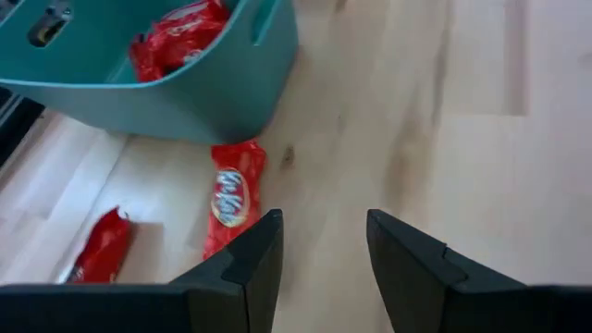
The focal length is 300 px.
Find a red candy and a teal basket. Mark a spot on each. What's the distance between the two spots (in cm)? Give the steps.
Red candy: pixel (239, 158), depth ≈ 18.0 cm
Teal basket: pixel (208, 105), depth ≈ 15.6 cm
Gap in the image plane ≈ 2.9 cm
Depth gap = 18.0 - 15.6 = 2.4 cm
Distance = √(gap in the image plane² + depth gap²) = √(2.9² + 2.4²) = 3.8 cm
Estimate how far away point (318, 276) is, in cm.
15.3
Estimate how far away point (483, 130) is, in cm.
16.2
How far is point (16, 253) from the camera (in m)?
0.219
